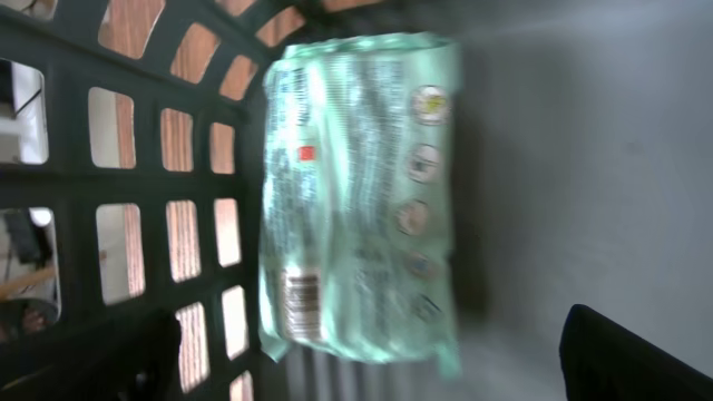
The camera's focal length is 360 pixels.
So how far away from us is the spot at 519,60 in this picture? 138 mm
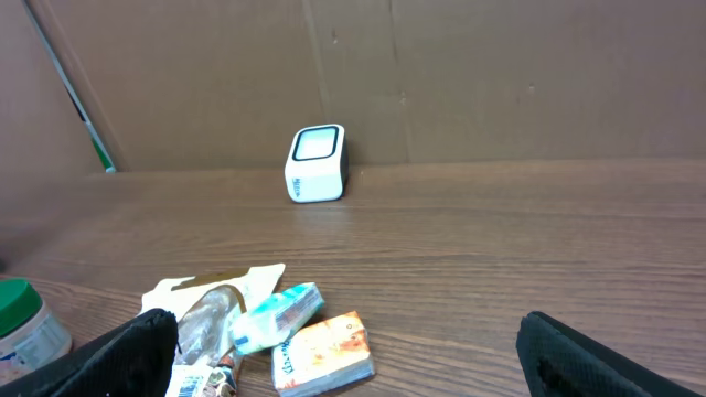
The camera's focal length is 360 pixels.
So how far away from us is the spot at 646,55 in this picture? 464 mm
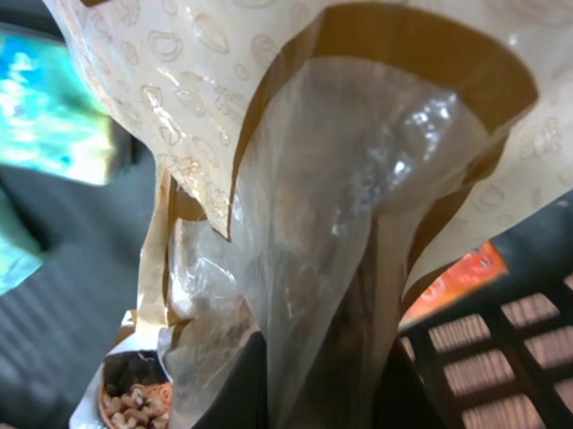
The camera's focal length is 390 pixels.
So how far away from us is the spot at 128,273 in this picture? 212 mm
